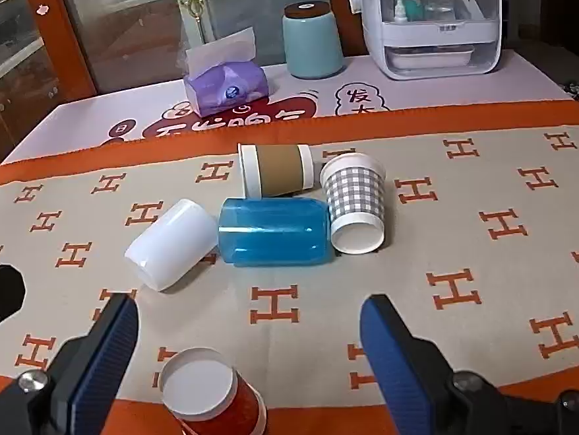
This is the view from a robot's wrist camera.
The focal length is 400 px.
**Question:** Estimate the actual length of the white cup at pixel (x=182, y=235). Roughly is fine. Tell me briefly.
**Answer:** It's about 4 inches long.

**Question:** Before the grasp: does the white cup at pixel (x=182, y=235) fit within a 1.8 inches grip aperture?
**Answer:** no

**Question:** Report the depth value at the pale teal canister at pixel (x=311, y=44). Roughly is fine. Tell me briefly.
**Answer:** Approximately 28 inches.

